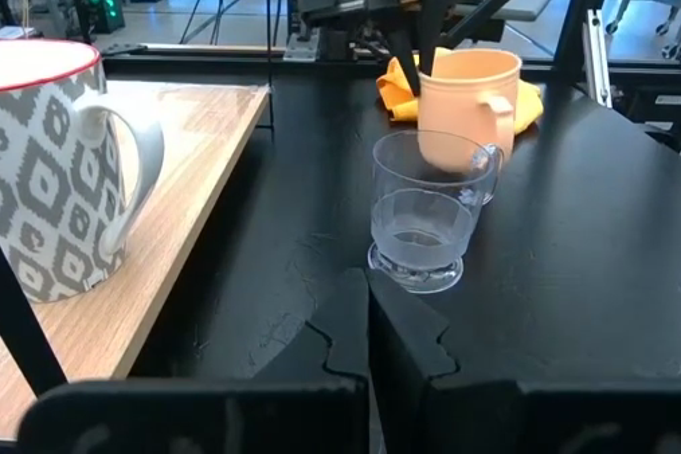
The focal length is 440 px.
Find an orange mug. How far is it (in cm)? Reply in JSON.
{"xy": [466, 102], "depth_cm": 35.1}
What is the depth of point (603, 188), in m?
0.401
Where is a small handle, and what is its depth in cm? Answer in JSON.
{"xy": [94, 104], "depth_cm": 17.1}
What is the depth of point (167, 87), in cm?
48.1
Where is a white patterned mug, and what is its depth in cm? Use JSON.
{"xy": [22, 105], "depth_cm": 15.4}
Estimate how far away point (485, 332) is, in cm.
25.5
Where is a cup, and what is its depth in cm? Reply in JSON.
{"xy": [427, 196], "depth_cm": 25.3}
